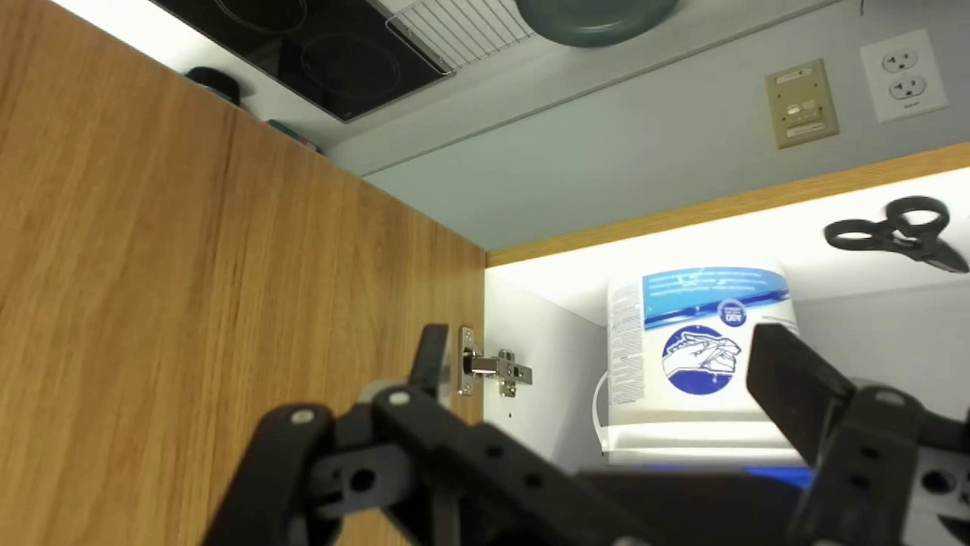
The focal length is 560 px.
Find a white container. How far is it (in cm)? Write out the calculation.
Pixel: (688, 309)
Edges: (693, 264), (696, 455)
Apparent size = sqrt((696 - 693)^2 + (455 - 264)^2) = 191 px
Real size: about 15.7 cm
Distance = focal length * real size / apparent size = 560 * 15.7 / 191 = 46.0 cm
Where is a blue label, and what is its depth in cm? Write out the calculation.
Pixel: (702, 353)
Edges: (689, 393), (708, 328)
Apparent size = sqrt((708 - 689)^2 + (393 - 328)^2) = 68 px
Real size: about 5.6 cm
Distance = focal length * real size / apparent size = 560 * 5.6 / 68 = 46.1 cm
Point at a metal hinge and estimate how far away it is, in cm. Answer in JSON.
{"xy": [500, 366], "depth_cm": 48.9}
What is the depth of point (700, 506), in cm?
8.8
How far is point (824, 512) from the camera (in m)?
0.076
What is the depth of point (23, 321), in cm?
22.2
